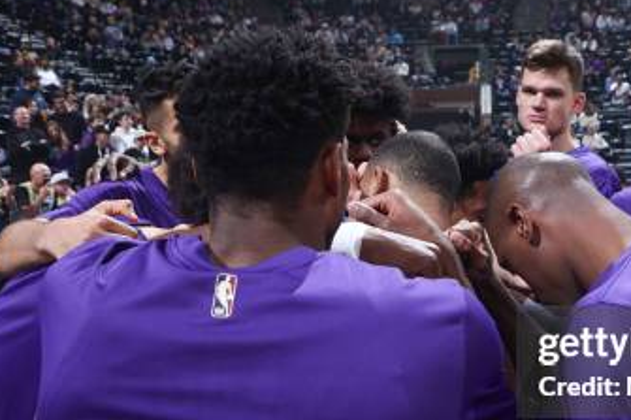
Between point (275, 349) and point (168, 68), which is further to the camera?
point (168, 68)

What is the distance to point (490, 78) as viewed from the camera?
2365 centimetres

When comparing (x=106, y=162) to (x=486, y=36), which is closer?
(x=106, y=162)

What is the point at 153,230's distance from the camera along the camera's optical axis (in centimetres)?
195

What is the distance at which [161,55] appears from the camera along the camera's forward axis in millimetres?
20521

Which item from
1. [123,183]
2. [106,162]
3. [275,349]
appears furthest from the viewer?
[106,162]

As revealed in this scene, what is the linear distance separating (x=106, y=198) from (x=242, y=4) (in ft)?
76.8

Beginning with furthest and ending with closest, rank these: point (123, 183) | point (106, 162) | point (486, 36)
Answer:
point (486, 36) → point (106, 162) → point (123, 183)

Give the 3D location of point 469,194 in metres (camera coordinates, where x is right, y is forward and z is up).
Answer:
(0.53, 2.65, 0.05)

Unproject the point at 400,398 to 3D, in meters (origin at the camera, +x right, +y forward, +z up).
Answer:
(0.12, 1.13, -0.27)

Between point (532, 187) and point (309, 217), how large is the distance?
0.59 m

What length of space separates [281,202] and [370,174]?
0.89 meters

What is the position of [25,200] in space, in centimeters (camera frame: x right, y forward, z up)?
(-309, 893, 9)

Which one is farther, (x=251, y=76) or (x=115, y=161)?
(x=115, y=161)

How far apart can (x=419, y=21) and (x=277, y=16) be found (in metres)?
4.67

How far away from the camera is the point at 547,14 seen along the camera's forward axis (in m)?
26.1

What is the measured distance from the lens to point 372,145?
9.06ft

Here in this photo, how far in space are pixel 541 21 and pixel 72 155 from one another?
1970 cm

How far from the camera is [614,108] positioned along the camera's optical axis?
1946 centimetres

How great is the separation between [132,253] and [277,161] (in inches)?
11.0

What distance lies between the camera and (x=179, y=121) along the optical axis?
4.67 ft

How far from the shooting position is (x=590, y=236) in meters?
1.54

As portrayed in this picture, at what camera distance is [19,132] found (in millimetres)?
10567
